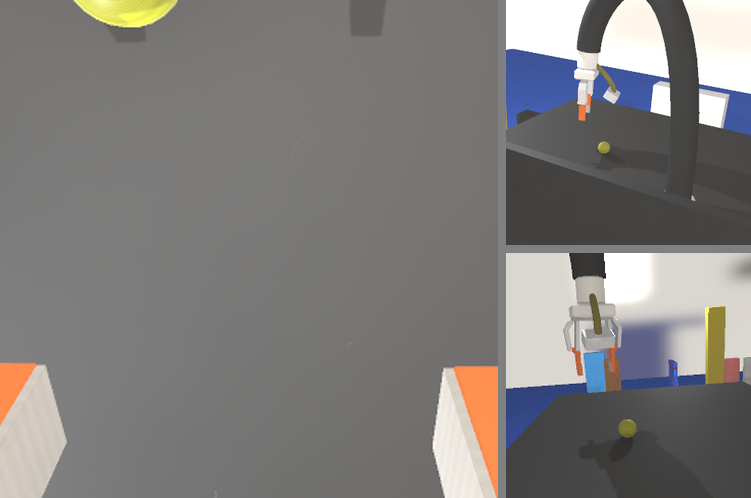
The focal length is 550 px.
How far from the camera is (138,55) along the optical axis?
0.202 metres

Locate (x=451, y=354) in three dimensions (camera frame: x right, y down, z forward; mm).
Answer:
(100, 52, 273)

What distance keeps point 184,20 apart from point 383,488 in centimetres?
27.9

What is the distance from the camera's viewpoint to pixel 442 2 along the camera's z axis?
0.603ft

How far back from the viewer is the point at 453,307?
0.257 metres

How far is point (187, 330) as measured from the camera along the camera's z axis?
0.274m

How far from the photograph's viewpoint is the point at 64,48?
202 millimetres

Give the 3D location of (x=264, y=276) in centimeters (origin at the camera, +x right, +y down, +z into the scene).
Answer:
(0.8, 1.2, 25.4)

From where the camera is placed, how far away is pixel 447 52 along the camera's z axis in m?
0.193

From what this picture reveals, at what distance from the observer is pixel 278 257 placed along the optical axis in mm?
248

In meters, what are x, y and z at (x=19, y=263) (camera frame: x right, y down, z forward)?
(-0.103, 0.006, 0.258)

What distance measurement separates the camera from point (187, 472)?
1.091 feet

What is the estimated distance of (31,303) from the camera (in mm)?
270
